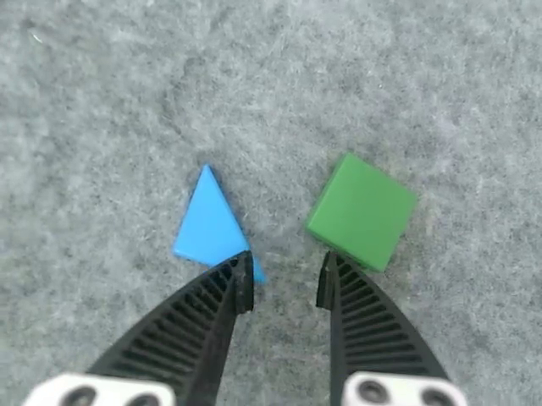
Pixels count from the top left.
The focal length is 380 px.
The distance from the camera to the green square at x=363, y=211 is 15.0 cm.
The direct distance between pixel x=118, y=172 and the light blue triangle at x=207, y=229 works out to 3.9 cm.
Depth-wise, pixel x=489, y=320 exceeds pixel x=85, y=226 by 3.4 cm.
The depth at the light blue triangle at x=207, y=229 is 13.7 cm.
